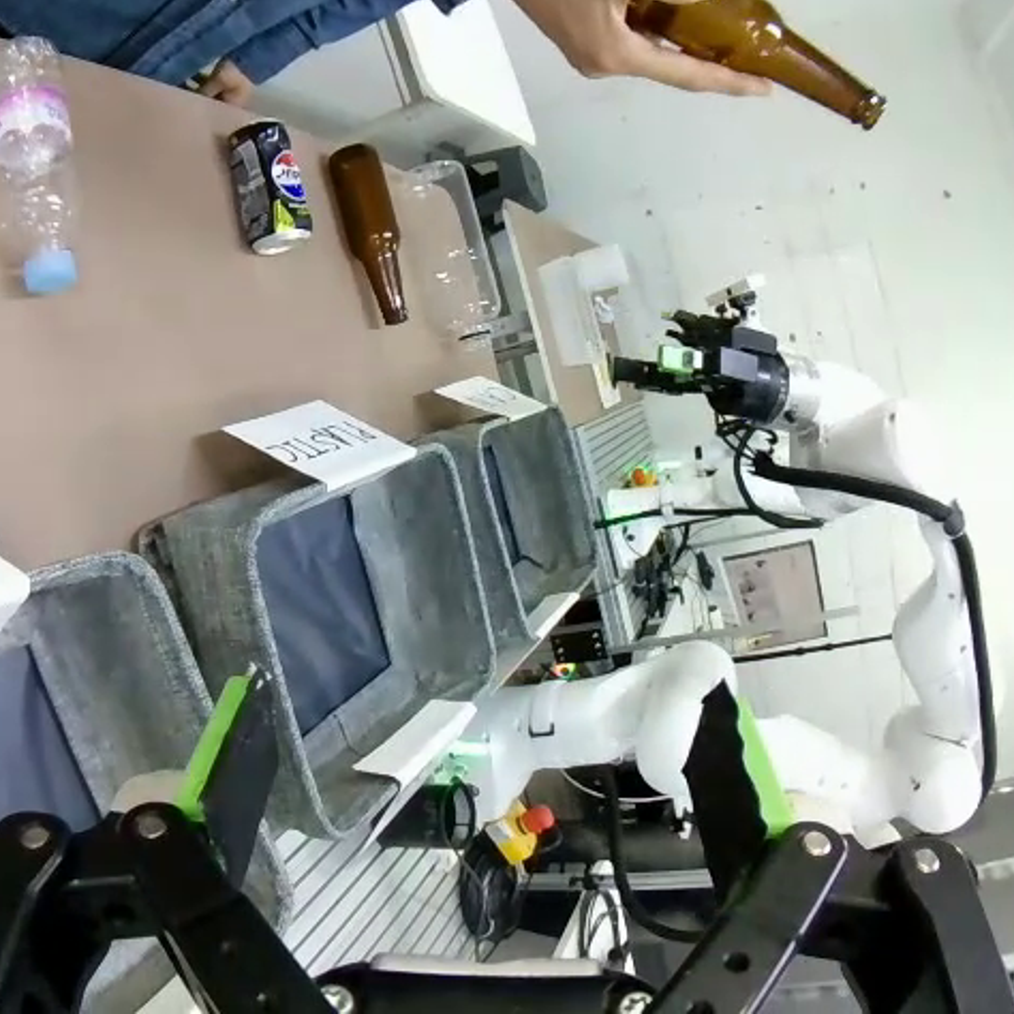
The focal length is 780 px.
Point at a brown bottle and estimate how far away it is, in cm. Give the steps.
Position in the image: (356, 167)
Opposite edges: (348, 241), (398, 228)
Apparent size = sqrt((398 - 348)^2 + (241 - 228)^2) = 52 px
Physical size ≈ 5.6 cm
Distance from the camera = focal length * physical size / apparent size = 780 * 5.6 / 52 = 84.0 cm
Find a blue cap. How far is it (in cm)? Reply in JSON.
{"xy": [48, 274], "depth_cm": 45.7}
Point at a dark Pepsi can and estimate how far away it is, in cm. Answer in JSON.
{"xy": [270, 191], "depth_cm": 64.9}
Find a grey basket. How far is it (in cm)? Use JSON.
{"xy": [413, 533], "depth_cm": 68.9}
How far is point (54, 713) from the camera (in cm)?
39.2
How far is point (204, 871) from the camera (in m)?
0.089
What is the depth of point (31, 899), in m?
0.080
